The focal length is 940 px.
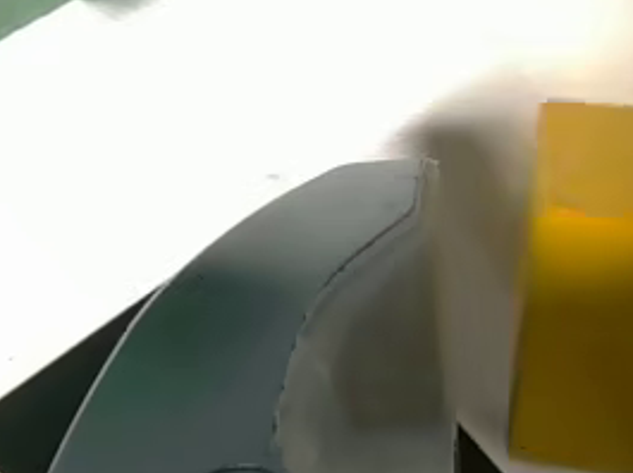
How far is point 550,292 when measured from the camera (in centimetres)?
10.8

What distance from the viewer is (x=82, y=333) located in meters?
0.192

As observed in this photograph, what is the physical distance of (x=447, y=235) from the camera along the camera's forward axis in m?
0.162

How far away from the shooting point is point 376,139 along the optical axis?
156mm

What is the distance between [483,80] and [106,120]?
0.216 feet

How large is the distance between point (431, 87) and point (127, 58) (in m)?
0.051

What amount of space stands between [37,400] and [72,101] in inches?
2.77

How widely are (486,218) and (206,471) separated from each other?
0.093 metres

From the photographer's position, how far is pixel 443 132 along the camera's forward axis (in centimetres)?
15.3

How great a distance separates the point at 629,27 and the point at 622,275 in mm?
51

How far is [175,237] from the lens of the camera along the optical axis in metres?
0.175

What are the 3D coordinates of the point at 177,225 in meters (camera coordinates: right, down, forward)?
(-0.025, -0.002, 0.174)

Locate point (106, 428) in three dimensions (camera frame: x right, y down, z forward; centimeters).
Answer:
(-1.8, 1.7, 8.3)

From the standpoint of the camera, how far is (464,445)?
0.182m

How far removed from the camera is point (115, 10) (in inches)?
6.18

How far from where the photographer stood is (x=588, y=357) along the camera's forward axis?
0.359 ft

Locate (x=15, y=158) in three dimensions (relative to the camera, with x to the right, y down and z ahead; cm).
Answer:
(-5.4, -1.4, 17.5)
